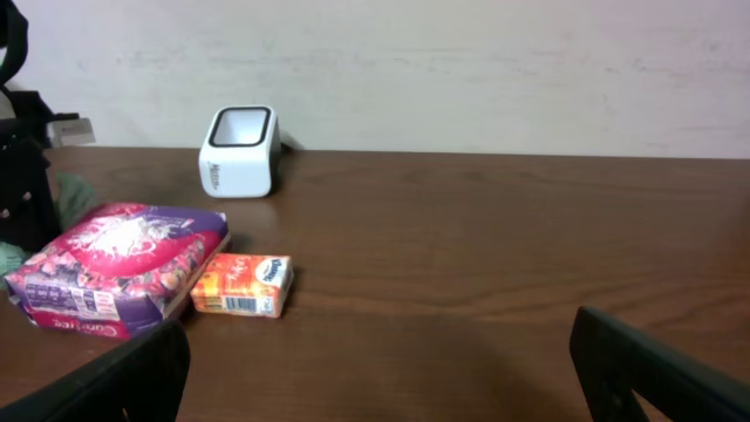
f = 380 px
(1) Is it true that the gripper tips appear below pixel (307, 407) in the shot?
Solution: No.
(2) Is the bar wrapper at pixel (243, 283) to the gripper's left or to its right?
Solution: Left, no doubt.
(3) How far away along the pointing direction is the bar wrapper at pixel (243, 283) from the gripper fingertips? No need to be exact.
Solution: 18 centimetres ahead.
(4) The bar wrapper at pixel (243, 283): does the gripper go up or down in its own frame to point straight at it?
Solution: It's down in the gripper's frame.
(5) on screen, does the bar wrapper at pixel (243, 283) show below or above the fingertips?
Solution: In the image, the bar wrapper at pixel (243, 283) is above the fingertips.
